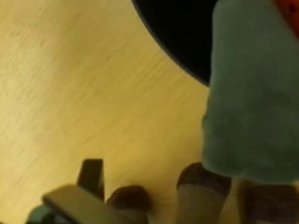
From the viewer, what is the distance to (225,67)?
0.587 feet

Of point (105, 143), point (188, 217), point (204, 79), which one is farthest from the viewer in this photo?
point (105, 143)

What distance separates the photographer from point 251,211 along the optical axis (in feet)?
0.849

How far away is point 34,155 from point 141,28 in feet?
0.423

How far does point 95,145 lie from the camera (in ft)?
1.006

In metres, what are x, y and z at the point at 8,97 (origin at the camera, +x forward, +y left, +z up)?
(0.323, 0.104, 0.011)

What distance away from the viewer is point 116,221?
0.340 feet

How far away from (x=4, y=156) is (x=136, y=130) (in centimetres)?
11.5

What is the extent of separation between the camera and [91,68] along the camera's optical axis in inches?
11.55

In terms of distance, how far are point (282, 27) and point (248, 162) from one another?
56 millimetres

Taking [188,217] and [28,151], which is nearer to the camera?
[188,217]

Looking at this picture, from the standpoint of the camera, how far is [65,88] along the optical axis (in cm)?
30.4

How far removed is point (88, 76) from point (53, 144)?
61mm

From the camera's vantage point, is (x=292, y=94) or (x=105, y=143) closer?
(x=292, y=94)

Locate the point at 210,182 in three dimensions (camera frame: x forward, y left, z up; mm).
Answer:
(255, -35, -41)

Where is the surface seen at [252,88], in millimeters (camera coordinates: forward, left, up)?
(175, -41, 9)

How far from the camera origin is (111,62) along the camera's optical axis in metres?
0.287

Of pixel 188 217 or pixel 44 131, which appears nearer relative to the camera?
pixel 188 217

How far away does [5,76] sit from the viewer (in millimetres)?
320

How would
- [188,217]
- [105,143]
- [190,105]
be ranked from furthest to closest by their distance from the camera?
1. [105,143]
2. [190,105]
3. [188,217]

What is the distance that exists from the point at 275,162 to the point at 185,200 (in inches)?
3.49

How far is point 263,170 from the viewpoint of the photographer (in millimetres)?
181

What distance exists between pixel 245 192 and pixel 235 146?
3.99 inches
